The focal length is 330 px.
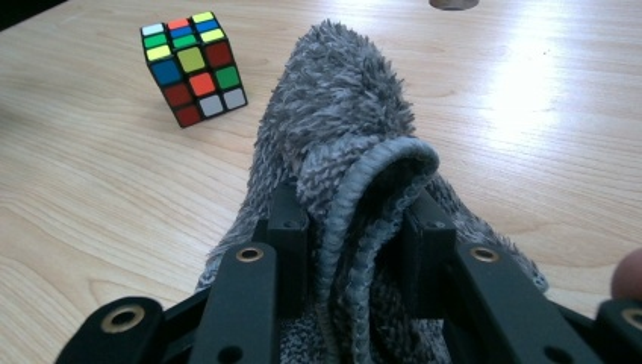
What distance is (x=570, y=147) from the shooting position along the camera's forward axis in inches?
7.73

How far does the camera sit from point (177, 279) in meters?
0.171

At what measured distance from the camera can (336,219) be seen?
7.3cm

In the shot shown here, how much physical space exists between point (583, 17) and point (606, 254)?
249mm

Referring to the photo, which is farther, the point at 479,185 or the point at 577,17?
the point at 577,17

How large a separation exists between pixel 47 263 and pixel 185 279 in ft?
0.290

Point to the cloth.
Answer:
[344, 114]

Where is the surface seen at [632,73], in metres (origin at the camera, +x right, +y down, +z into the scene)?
(0.223, -0.077, 0.234)

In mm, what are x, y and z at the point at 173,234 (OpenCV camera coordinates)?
(-85, 30, 190)

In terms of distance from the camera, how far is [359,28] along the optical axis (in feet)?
1.079

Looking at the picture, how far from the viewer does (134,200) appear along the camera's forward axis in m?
0.211

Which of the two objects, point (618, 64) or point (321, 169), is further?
point (618, 64)

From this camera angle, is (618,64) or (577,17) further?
(577,17)

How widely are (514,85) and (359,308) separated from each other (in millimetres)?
234

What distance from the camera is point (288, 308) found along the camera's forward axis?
0.076 m

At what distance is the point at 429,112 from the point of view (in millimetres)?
233

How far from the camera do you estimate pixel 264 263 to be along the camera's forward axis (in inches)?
2.63

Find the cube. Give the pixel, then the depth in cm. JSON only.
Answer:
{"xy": [193, 67], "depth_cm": 22.6}

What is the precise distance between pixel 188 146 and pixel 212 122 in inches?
1.13
